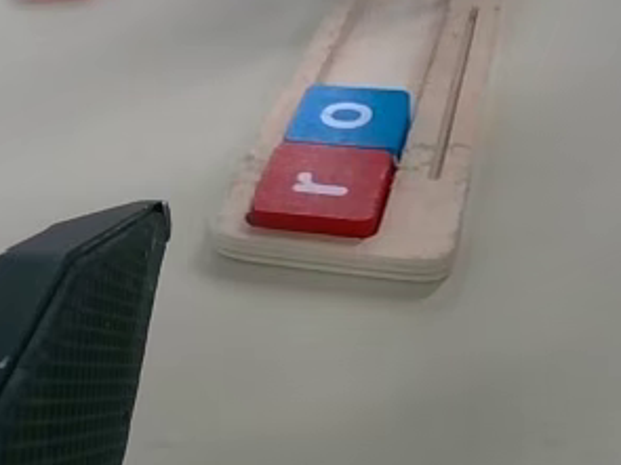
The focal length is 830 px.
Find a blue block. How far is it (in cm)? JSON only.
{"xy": [339, 116], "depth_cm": 22.3}
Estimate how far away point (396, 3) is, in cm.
29.8
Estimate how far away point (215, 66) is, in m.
0.272
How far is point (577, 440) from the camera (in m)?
0.148
